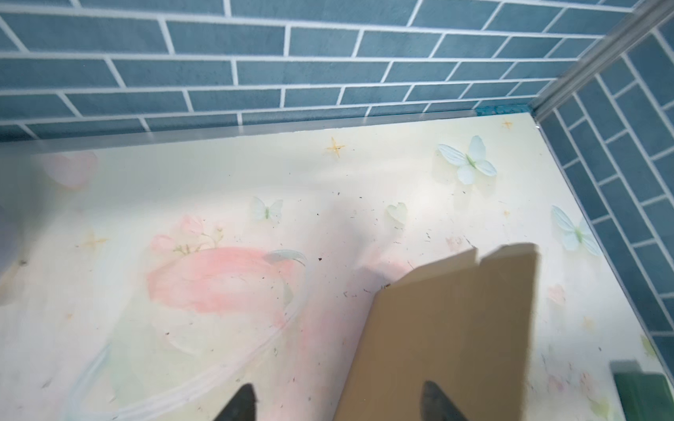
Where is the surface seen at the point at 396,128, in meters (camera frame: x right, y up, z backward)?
(0.105, 0.131, -0.488)

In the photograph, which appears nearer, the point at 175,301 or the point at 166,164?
the point at 175,301

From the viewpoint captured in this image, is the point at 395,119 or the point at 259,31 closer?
the point at 259,31

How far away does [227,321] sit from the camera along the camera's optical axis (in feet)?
0.997

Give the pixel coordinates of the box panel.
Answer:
[447, 330]

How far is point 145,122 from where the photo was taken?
382mm

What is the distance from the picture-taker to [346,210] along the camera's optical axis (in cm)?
40.0

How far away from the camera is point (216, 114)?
1.336 ft

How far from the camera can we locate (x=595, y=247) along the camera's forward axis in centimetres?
50.3

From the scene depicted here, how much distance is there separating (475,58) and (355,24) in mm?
235

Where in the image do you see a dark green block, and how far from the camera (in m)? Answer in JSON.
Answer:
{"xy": [649, 412], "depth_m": 0.364}

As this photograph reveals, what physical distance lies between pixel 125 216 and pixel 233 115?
0.195 m

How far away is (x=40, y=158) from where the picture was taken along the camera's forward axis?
0.327m

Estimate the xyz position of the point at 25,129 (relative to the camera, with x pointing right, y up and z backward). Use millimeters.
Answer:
(-383, 93, -339)

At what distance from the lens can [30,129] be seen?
34.1 cm

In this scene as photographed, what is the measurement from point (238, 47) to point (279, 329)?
1.036 ft

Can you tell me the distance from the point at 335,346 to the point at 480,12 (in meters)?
0.455

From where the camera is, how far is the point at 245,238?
348 mm

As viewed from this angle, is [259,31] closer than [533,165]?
Yes
